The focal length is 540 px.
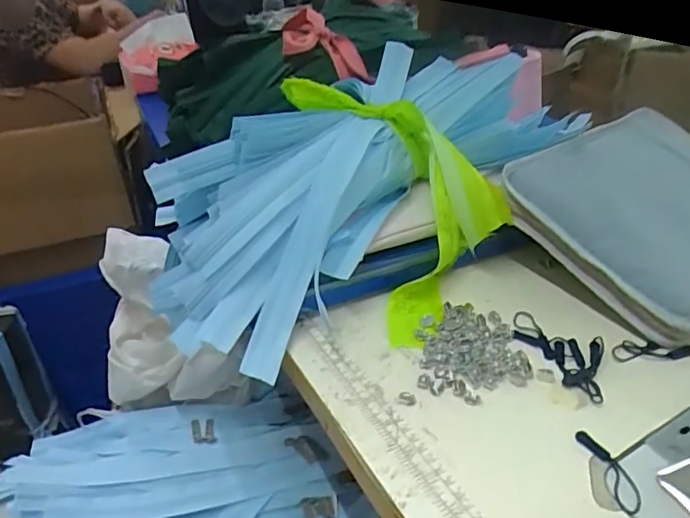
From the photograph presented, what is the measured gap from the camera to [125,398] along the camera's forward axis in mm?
655

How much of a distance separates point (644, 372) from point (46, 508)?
57.0cm

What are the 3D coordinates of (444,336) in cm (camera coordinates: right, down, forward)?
(8.9, 6.9, 48.3)

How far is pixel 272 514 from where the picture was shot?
1.995 feet

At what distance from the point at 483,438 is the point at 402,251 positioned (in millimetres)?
205

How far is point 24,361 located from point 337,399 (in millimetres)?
696

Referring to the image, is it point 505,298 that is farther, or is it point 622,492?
point 505,298

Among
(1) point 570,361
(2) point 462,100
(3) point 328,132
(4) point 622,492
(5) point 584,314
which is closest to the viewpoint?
(4) point 622,492

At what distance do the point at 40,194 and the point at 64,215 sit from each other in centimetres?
6.3

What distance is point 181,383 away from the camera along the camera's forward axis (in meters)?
0.633

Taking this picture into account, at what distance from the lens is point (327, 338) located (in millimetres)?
489

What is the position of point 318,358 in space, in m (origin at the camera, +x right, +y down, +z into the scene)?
(-0.023, 0.086, 0.470)

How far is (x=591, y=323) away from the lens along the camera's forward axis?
482 millimetres

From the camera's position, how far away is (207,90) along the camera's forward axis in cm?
69.0

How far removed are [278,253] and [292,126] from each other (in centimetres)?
12.7

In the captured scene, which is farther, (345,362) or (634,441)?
(345,362)

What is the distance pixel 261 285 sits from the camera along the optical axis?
0.486 m

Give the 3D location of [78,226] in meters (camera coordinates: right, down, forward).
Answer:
(-0.484, -0.060, 0.983)

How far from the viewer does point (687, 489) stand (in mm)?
356

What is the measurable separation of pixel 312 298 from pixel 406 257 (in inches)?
4.11

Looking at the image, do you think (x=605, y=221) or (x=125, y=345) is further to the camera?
(x=125, y=345)

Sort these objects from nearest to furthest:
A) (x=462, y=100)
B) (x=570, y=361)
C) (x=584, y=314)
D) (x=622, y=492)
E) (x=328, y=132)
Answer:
(x=622, y=492) → (x=570, y=361) → (x=584, y=314) → (x=328, y=132) → (x=462, y=100)

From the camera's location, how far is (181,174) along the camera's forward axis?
1.692ft
